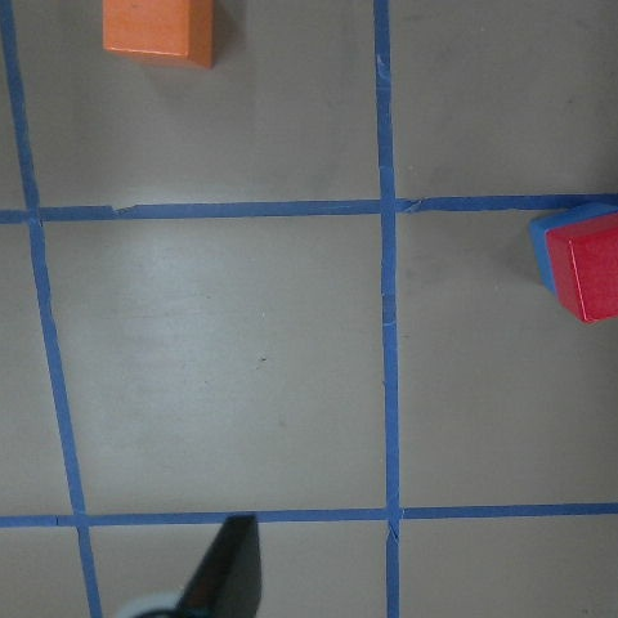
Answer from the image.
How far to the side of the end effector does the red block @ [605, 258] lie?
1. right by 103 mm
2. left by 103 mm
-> 1
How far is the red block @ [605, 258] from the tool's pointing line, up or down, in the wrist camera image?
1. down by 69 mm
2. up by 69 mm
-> 2
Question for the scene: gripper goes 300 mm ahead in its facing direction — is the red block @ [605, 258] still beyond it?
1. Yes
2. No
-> 2
